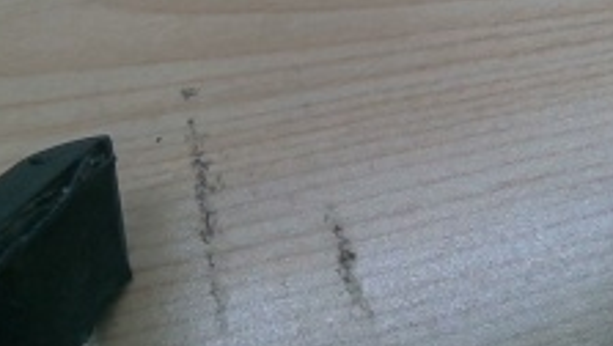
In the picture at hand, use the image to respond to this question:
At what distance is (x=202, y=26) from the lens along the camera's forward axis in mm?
117

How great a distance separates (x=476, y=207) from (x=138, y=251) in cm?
5.6

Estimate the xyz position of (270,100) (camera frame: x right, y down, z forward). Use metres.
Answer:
(-0.006, -0.013, 0.109)

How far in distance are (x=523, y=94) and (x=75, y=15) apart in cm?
8.8

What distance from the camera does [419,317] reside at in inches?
3.67

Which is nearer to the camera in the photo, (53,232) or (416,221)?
(53,232)

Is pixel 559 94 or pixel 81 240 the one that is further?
pixel 559 94

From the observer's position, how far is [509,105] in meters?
0.10

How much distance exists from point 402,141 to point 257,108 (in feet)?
0.09

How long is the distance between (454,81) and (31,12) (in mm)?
85

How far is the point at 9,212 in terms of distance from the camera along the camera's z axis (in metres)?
0.07

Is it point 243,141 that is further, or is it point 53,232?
point 243,141

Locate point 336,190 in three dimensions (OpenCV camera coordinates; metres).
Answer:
(0.005, 0.003, 0.102)

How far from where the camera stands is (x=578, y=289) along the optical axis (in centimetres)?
9.3

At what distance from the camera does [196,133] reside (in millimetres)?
108

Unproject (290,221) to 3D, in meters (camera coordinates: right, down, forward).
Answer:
(-0.003, 0.008, 0.101)

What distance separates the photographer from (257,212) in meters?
0.10

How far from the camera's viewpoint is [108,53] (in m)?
0.12

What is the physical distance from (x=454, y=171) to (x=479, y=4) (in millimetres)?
36

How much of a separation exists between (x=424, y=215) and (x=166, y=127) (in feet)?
0.16

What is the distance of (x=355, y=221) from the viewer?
0.327 feet
